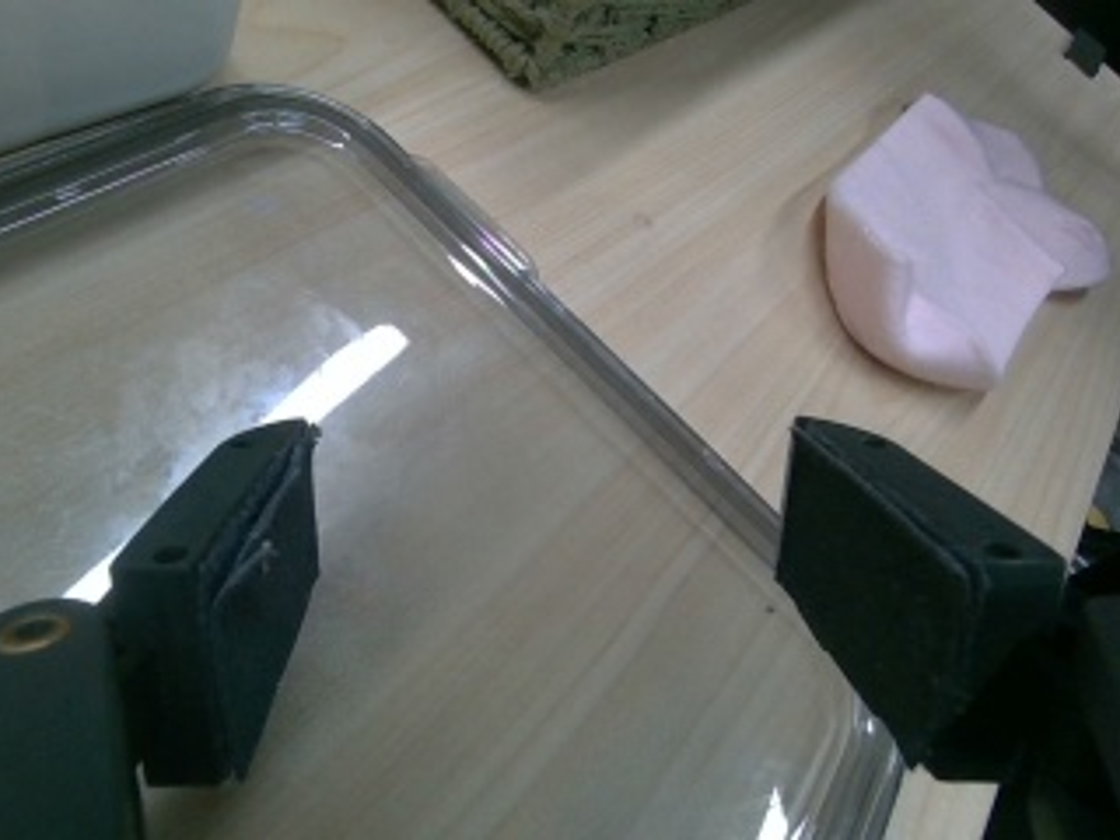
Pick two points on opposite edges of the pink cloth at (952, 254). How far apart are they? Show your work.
Actual size ≈ 7.5 cm
Edges: (859, 160), (1024, 326)
Size in pixels = √((1024 − 859)² + (326 − 160)²) = 234 px
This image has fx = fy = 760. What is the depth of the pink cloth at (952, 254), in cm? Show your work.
Distance from the camera = focal length × actual size ÷ size in pixels = 760 × 7.5 ÷ 234 = 24.4 cm
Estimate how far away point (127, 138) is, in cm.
15.4
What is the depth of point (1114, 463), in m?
1.374
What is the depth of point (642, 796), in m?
0.132
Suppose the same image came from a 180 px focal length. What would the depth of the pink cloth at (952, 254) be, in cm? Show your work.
Distance from the camera = focal length × actual size ÷ size in pixels = 180 × 7.5 ÷ 234 = 5.8 cm
